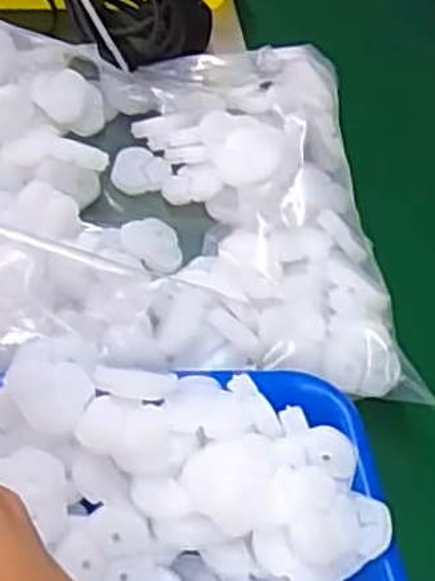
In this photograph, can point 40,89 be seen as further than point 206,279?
Yes

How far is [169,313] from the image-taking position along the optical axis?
432 mm

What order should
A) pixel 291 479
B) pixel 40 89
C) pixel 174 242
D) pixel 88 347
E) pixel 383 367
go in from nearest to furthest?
pixel 291 479 → pixel 88 347 → pixel 383 367 → pixel 174 242 → pixel 40 89

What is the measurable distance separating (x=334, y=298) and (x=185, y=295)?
7.6cm

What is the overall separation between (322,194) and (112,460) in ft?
0.765

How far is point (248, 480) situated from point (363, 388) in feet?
0.355

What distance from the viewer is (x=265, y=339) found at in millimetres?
406

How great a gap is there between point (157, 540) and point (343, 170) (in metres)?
0.288

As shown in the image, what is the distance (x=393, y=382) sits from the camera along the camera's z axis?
1.355 feet

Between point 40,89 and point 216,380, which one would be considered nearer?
point 216,380

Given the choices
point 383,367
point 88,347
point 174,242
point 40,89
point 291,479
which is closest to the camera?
point 291,479

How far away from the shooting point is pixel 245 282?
0.425 m

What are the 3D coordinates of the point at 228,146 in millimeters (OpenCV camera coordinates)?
(6, -86, 506)

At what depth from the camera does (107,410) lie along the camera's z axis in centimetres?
34.4

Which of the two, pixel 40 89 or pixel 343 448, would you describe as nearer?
pixel 343 448

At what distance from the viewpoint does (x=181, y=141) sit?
52.4 cm

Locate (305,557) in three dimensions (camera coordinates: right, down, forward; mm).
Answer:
(33, 100, 317)

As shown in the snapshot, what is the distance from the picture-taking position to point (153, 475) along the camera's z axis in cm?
33.2

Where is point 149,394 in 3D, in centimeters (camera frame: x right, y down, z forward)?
(-2.9, 4.4, 35.2)

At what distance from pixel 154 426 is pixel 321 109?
0.866 feet

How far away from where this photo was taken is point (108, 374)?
0.358m

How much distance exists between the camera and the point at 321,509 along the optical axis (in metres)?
0.319
